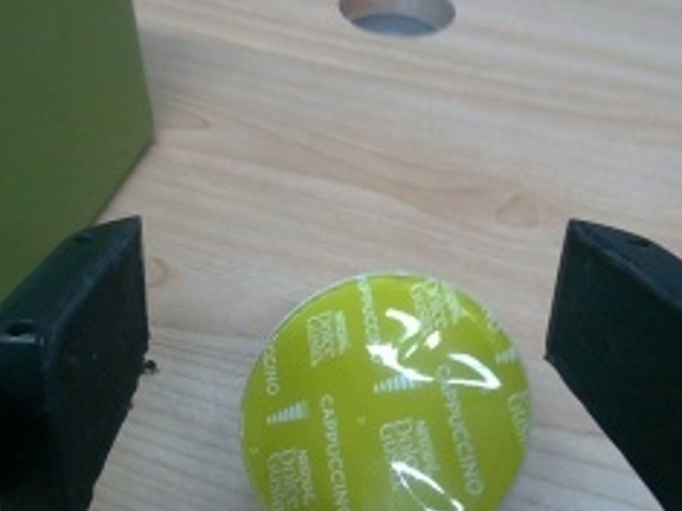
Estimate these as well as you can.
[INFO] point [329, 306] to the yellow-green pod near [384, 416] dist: 26 mm
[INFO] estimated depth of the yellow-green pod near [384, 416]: 113 mm
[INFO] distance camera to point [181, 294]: 167 mm
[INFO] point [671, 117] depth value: 232 mm
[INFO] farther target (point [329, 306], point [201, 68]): point [201, 68]
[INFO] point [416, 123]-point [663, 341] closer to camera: point [663, 341]
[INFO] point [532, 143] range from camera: 218 mm
